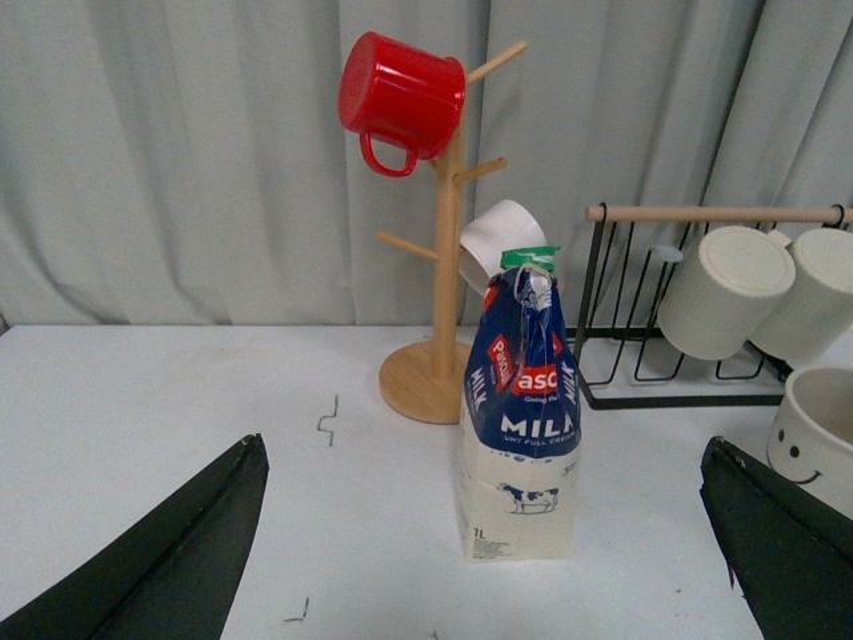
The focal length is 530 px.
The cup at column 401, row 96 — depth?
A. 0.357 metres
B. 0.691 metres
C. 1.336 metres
A.
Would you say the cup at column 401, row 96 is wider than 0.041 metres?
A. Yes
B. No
A.
